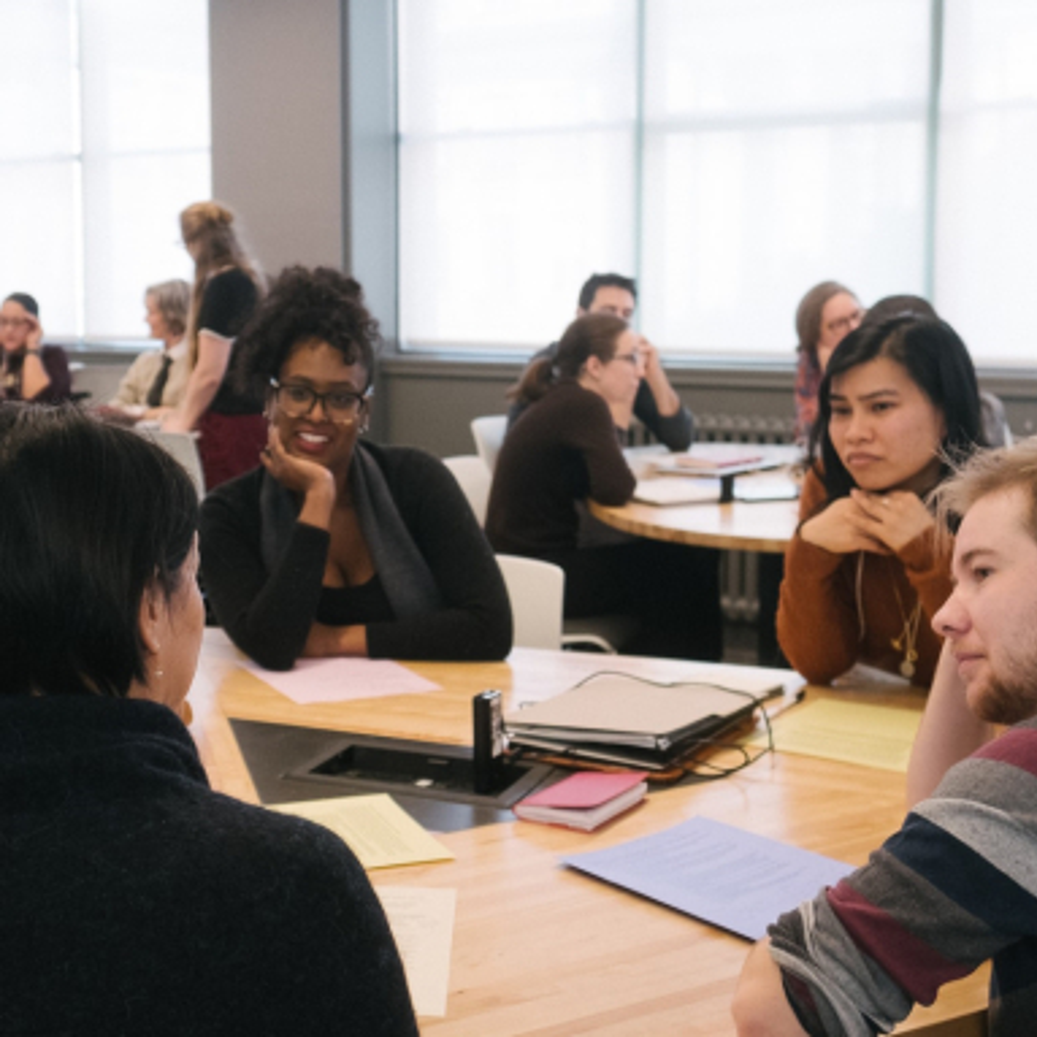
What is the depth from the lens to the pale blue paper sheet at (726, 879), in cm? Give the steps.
Opposite edges: (565, 859), (853, 868)
Physical size across the line of sight ≈ 31.2 cm
Size in the image = sqrt((853 - 565)^2 + (868 - 859)^2) = 288 px
Focal length ≈ 1370 px
Distance from the camera = focal length * physical size / size in the image = 1370 * 31.2 / 288 = 148.4 cm
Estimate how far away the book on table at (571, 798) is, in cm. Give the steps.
Opposite edges: (519, 801), (640, 801)
Physical size across the line of sight ≈ 14.8 cm
Size in the image = 640 - 519 = 121 px
Distance from the camera = focal length * physical size / size in the image = 1370 * 14.8 / 121 = 167.6 cm
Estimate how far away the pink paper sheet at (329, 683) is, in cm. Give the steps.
Opposite edges: (244, 665), (438, 688)
Physical size across the line of sight ≈ 32.5 cm
Size in the image = sqrt((438 - 244)^2 + (688 - 665)^2) = 195 px
Distance from the camera = focal length * physical size / size in the image = 1370 * 32.5 / 195 = 228.3 cm
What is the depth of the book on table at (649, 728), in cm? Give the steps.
Opposite edges: (506, 734), (761, 697)
Physical size across the line of sight ≈ 35.3 cm
Size in the image = sqrt((761 - 506)^2 + (734 - 697)^2) = 258 px
Distance from the camera = focal length * physical size / size in the image = 1370 * 35.3 / 258 = 187.4 cm
